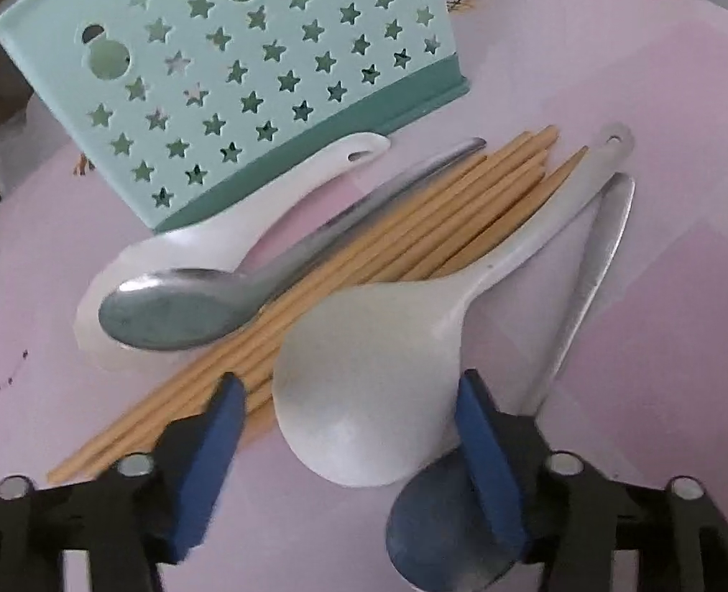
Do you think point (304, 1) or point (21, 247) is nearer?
point (304, 1)

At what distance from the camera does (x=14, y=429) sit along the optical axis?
172 millimetres

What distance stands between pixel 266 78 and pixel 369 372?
12.9 centimetres

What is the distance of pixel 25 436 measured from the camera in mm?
168

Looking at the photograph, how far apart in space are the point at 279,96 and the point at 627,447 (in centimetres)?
18.5

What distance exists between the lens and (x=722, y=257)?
0.125m

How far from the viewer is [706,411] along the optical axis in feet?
0.334

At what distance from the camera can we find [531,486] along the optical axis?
0.074 meters

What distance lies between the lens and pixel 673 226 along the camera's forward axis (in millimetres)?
139

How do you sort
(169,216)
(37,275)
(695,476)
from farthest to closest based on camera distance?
1. (37,275)
2. (169,216)
3. (695,476)

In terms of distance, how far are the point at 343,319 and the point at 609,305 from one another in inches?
3.47

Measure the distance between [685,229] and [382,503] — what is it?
14.7 cm

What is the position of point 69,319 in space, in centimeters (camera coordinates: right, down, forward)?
(-16.3, 1.5, 20.6)

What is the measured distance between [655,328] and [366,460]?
10.1 centimetres

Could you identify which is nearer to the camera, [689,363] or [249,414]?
[689,363]

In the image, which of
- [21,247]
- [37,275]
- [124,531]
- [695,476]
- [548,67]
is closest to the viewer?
[124,531]

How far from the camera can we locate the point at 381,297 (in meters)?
0.126

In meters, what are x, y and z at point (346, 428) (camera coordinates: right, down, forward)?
(-0.005, 0.036, 0.117)

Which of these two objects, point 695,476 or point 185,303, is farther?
point 185,303

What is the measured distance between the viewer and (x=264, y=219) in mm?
189

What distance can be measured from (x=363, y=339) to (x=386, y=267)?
0.157ft

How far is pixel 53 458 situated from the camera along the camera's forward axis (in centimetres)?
15.6

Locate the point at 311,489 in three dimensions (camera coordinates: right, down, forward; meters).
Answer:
(-0.016, 0.060, 0.127)
